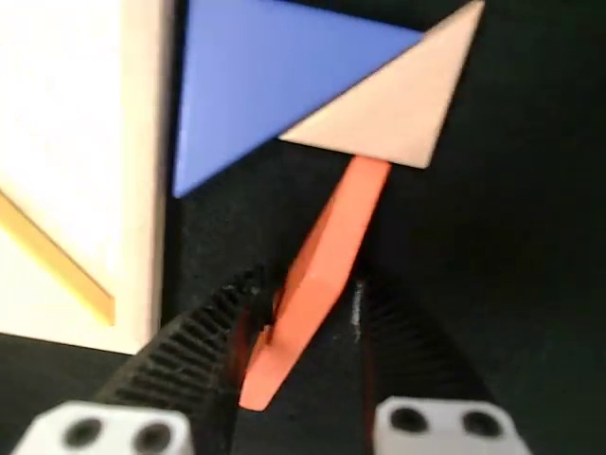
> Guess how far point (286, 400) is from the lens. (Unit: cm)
14.6 cm
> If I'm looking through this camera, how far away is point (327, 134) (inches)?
3.9 in
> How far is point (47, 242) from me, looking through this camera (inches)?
4.7 in
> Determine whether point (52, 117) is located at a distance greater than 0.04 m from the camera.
Yes
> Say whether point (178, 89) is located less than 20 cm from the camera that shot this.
Yes
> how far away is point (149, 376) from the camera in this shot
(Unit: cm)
8.7 cm
